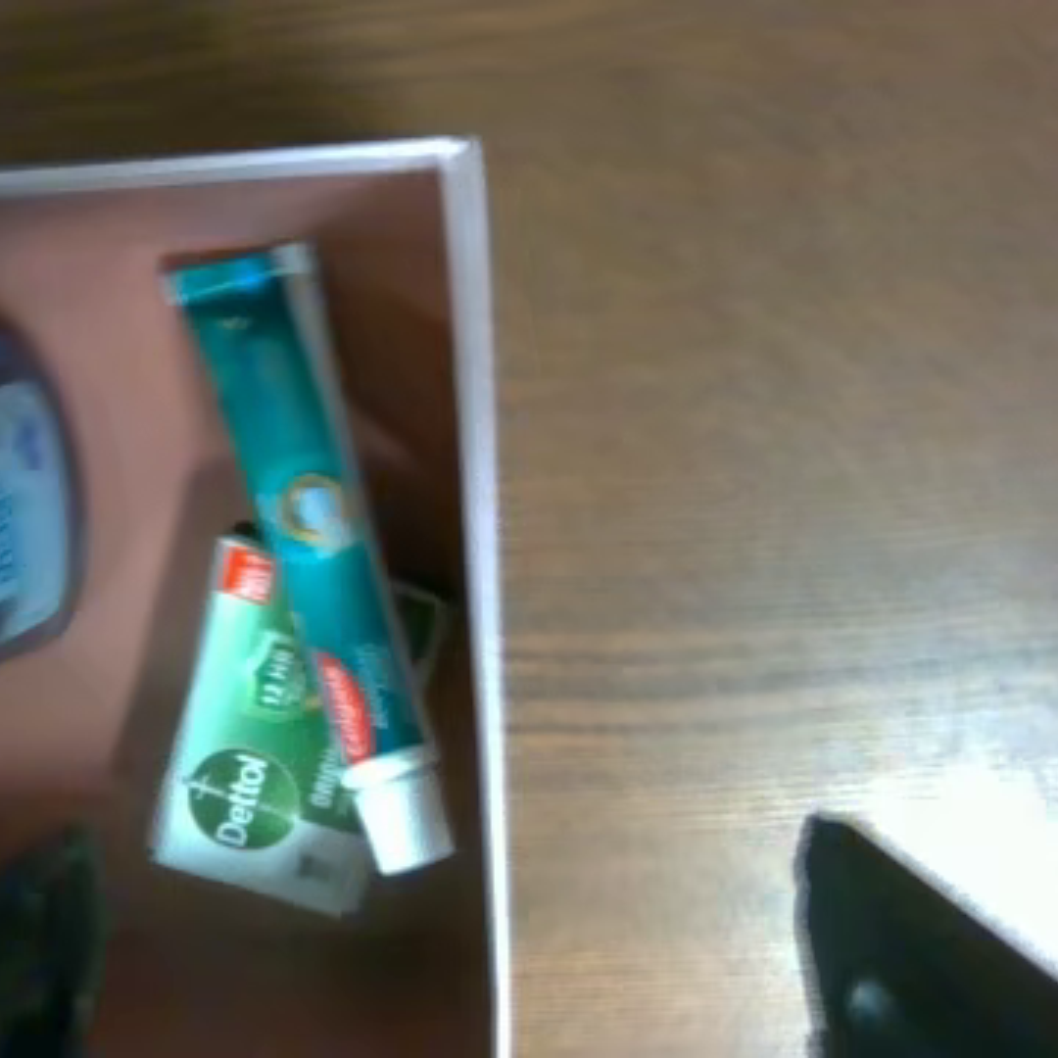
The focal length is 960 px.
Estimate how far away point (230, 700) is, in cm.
22.8
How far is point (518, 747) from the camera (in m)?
0.254
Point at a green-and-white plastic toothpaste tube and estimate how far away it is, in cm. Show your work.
Pixel: (248, 304)
Edge pixels: (238, 260), (394, 872)
Apparent size = √((394 − 238)² + (872 − 260)²) = 632 px
Real size ≈ 14.3 cm
Distance from the camera = focal length × real size / apparent size = 960 × 14.3 / 632 = 21.7 cm
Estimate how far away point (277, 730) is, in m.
0.227
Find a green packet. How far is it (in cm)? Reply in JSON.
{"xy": [254, 821], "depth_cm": 23.2}
